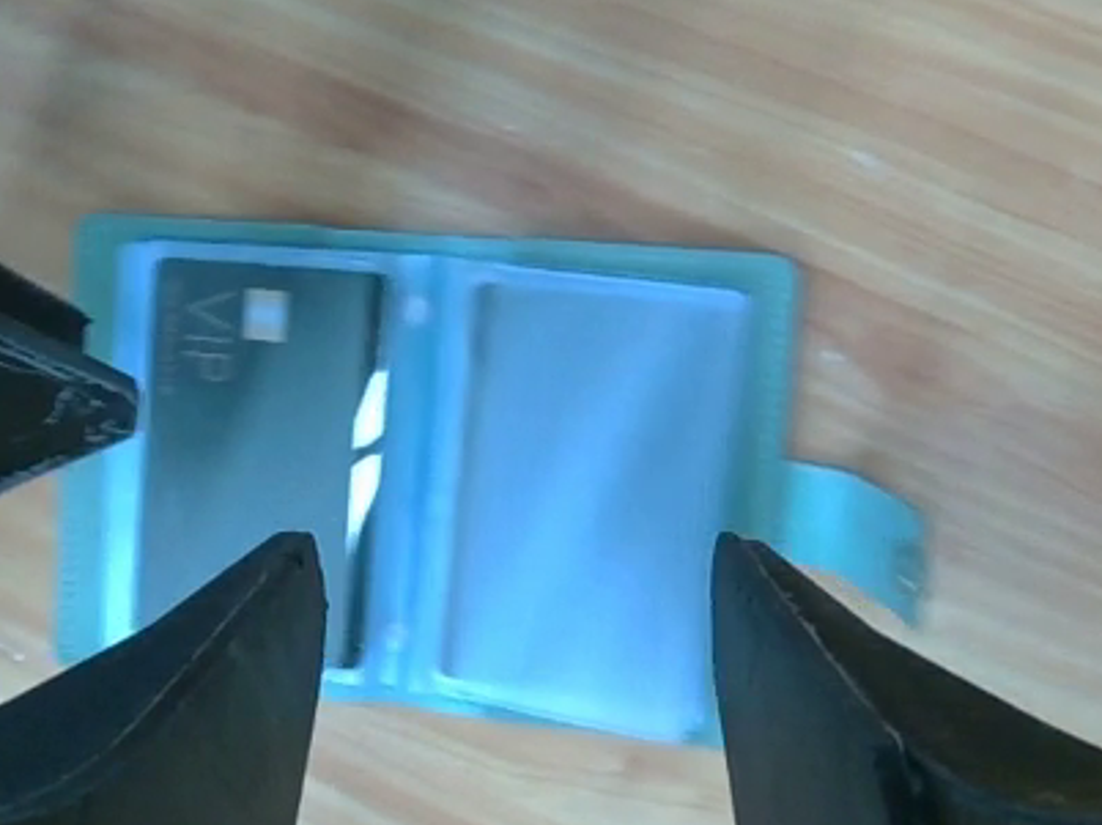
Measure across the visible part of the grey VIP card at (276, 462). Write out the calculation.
Physical size: about 5.2 cm
Endpoints: (148, 452), (378, 470)
Size in pixels = sqrt((378 - 148)^2 + (470 - 452)^2) = 231 px
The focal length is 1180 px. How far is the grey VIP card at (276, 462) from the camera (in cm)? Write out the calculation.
Distance = focal length * physical size / size in pixels = 1180 * 5.2 / 231 = 26.6 cm
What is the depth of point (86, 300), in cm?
26.5
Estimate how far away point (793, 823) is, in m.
0.101
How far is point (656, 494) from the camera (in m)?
0.245
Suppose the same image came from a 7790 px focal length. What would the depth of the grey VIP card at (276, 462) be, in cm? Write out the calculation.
Distance = focal length * physical size / size in pixels = 7790 * 5.2 / 231 = 175.4 cm
